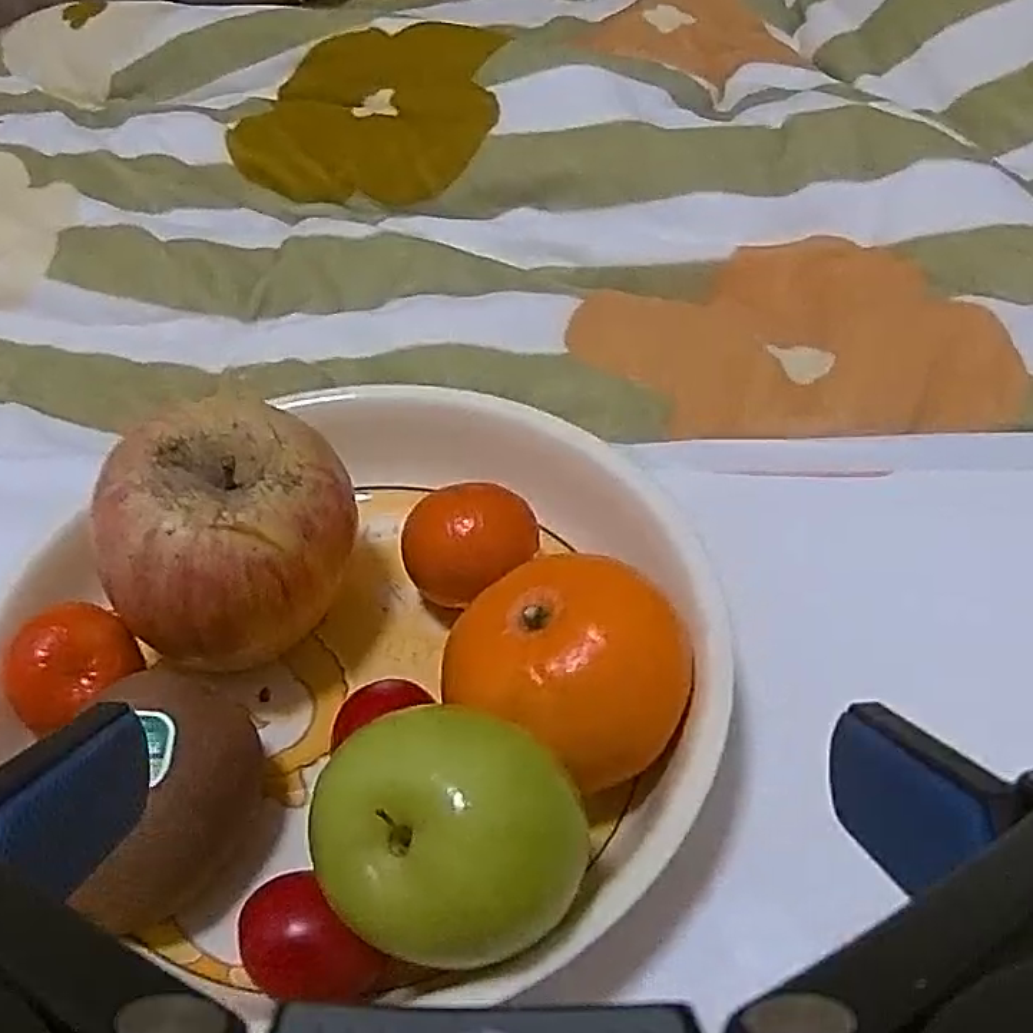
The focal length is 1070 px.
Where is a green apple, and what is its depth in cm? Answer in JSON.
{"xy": [450, 830], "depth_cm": 18.2}
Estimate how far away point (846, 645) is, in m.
0.276
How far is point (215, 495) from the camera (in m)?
0.253
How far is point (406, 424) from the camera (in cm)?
32.0
